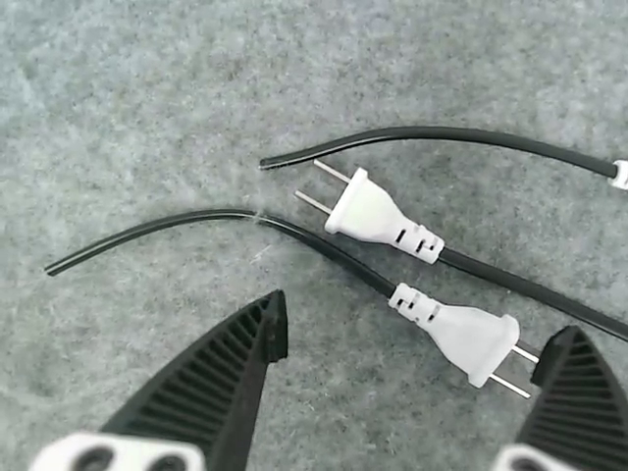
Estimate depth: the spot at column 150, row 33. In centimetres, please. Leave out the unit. 17.0
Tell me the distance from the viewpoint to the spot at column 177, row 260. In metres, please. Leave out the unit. 0.157
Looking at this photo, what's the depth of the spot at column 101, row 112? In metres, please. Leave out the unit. 0.165
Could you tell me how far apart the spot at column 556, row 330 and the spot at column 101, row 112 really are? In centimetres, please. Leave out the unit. 18.3
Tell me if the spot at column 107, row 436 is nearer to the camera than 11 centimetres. Yes
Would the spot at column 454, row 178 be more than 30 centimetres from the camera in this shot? No
